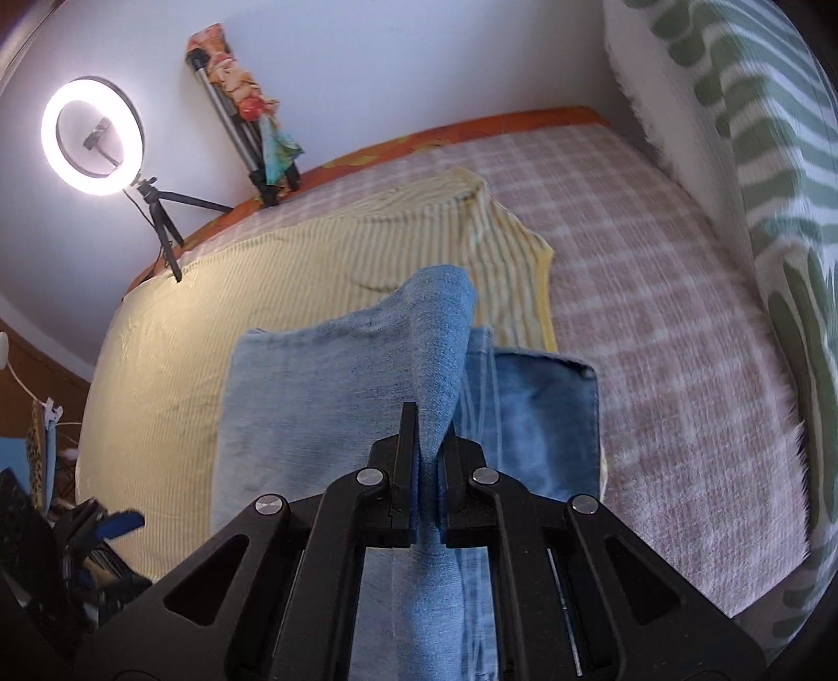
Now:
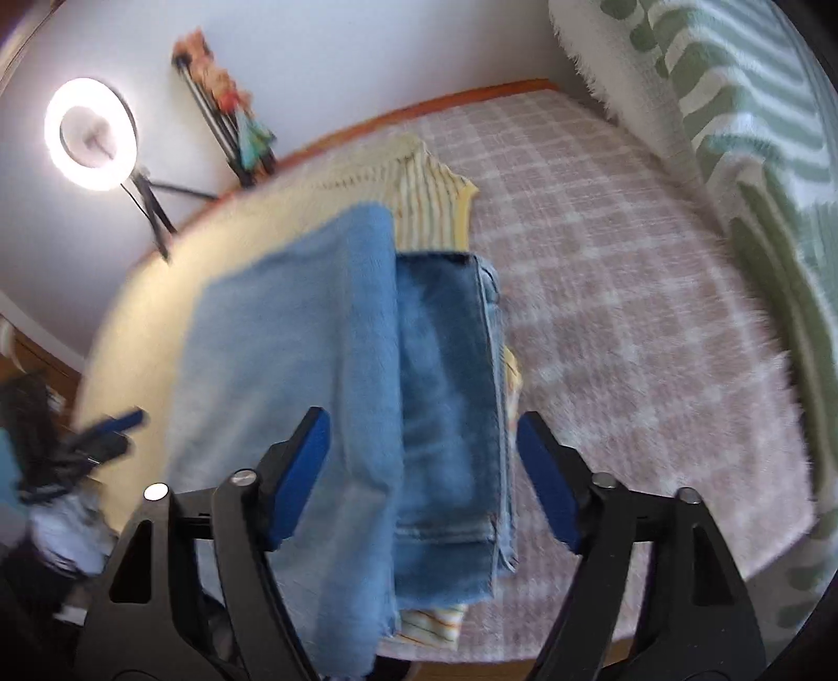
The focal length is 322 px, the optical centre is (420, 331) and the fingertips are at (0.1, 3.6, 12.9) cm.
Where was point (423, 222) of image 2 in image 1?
[500, 287]
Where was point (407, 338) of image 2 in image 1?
[512, 440]
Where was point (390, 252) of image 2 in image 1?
[486, 340]
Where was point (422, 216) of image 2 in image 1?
[499, 278]
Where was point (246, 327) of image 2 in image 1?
[302, 402]
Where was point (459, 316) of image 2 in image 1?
[571, 425]
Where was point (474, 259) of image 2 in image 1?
[591, 371]
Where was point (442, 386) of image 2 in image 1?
[547, 484]
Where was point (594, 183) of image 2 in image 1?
[659, 251]
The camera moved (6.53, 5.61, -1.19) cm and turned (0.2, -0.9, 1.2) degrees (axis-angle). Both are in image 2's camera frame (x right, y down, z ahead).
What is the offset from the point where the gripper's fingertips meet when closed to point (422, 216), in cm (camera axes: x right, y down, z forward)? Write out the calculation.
In image 1: (499, 278)
Lens distortion: small
Without the rotation = (499, 278) rotated by (-0.2, 0.9, -1.2) degrees = (503, 277)
Shift in x = 503 - 422 = 81 px
Pixels from centre = 503 - 420 = 83 px
Depth = (focal length × move right - pixels from centre × move ahead) / shift = (322 × 6.53 - 83 × (-1.19)) / 81 = (2102.66 - (-98.77)) / 81 = 2201.43 / 81 = 27.2 cm
Right of the camera ≈ 0.2 cm
Down from the camera ≈ -10.2 cm
From the fingertips = (right, down, depth) - fingertips = (0.2, -10.2, 27.2) - (0.1, 3.6, 12.9) = (0.1, -13.8, 14.3) cm
Between the fingers? no
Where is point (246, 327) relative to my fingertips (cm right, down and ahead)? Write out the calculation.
In image 1: (302, 402)
Lens distortion: significant, but it mostly cancels in the depth
Without the rotation = (302, 402) rotated by (-0.2, 0.9, -1.2) degrees = (309, 405)
Shift in y = 405 - 327 = 78 px
Pixels from centre = 405 - 331 = 74 px
Depth = (focal length × move down - pixels from centre × move ahead) / shift = (322 × 5.61 - 74 × (-1.19)) / 78 = (1806.42 - (-88.06)) / 78 = 1894.48 / 78 = 24.3 cm
Right of the camera ≈ -14.6 cm
Down from the camera ≈ -0.3 cm
From the fingertips = (right, down, depth) - fingertips = (-14.6, -0.3, 24.3) - (0.1, 3.6, 12.9) = (-14.7, -3.9, 11.4) cm
Between the fingers? no
